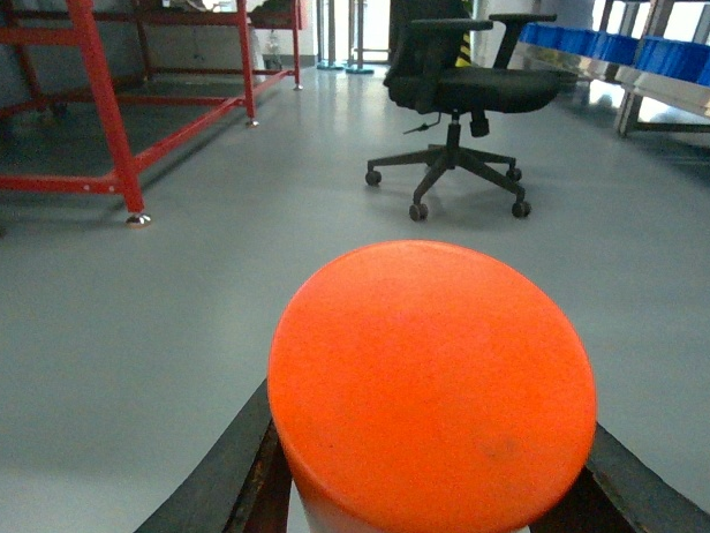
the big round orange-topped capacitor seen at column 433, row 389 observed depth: 6 cm.
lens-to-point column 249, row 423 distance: 7 cm.
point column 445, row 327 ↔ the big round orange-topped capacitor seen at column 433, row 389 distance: 1 cm.
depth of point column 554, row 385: 6 cm.
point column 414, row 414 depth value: 6 cm.
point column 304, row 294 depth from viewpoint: 7 cm.
